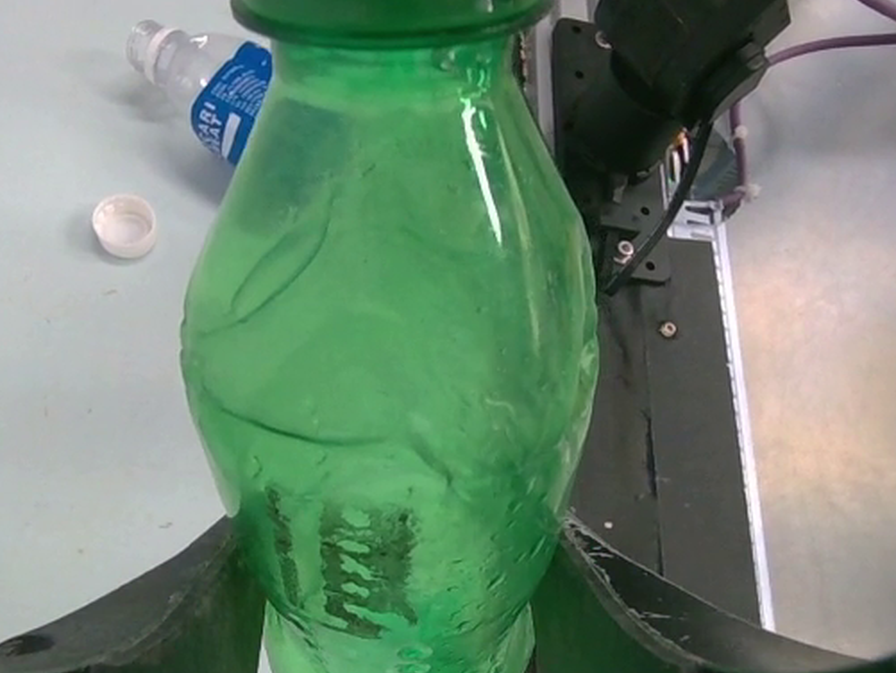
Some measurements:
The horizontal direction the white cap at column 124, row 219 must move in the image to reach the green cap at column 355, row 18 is right.
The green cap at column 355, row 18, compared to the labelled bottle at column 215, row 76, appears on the right side in the image.
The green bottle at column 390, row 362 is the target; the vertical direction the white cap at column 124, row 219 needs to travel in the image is down.
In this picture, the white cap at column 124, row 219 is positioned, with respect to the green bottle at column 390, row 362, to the left.
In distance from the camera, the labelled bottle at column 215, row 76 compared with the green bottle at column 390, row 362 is farther.
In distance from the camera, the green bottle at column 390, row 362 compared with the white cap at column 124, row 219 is closer.
